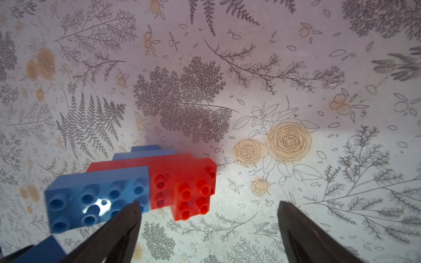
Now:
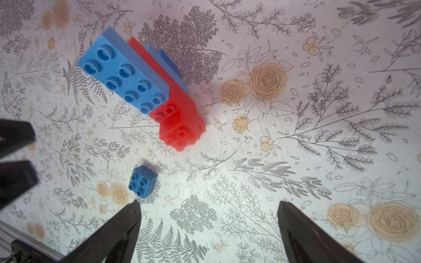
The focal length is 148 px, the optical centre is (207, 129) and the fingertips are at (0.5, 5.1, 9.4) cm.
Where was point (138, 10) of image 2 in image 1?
[130, 61]
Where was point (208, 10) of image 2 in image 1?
[212, 61]
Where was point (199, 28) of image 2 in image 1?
[202, 81]
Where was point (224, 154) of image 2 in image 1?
[243, 217]
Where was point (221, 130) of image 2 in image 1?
[237, 192]
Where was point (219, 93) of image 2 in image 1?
[232, 153]
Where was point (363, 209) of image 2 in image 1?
out of view
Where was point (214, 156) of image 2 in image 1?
[231, 218]
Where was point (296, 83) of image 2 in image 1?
[323, 146]
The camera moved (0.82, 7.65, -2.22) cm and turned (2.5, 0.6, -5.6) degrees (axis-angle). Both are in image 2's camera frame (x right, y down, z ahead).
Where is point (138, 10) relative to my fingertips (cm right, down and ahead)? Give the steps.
Same point in image 1: (130, 61)
Lens distortion: small, but non-square pixels can throw off triangulation
Depth ≈ 20.9 cm
Right of the camera ≈ -9.9 cm
Down from the camera ≈ -15.6 cm
From the fingertips = (right, down, depth) − fingertips = (-9.9, -15.6, 20.9) − (0.5, 5.1, 9.4) = (-10.4, -20.7, 11.5) cm
Would closing now pinch that exact spot? no
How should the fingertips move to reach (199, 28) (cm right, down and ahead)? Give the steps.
Same point in image 1: (202, 81)
Lens distortion: small, but non-square pixels can throw off triangulation
Depth ≈ 18.5 cm
Right of the camera ≈ -1.1 cm
Down from the camera ≈ -11.8 cm
From the fingertips = (right, down, depth) − fingertips = (-1.1, -11.8, 18.5) − (0.5, 5.1, 9.4) = (-1.6, -16.9, 9.1) cm
Would closing now pinch that exact spot? no
